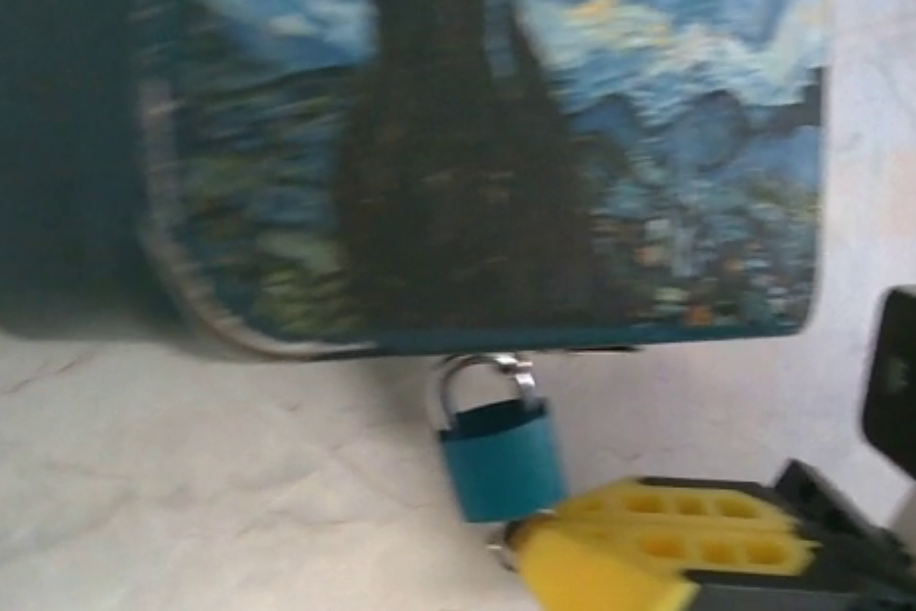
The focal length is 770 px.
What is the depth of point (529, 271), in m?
0.11
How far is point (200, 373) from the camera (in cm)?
15.1
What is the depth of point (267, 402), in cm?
16.3
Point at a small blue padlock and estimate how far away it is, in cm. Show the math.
Position in the image: (498, 447)
Opposite edges: (443, 448), (550, 424)
Apparent span = √((550 − 443)² + (448 − 424)²) = 110 px
Actual span ≈ 2.3 cm
Distance from the camera = focal length × actual span / apparent span = 770 × 2.3 / 110 = 16.1 cm
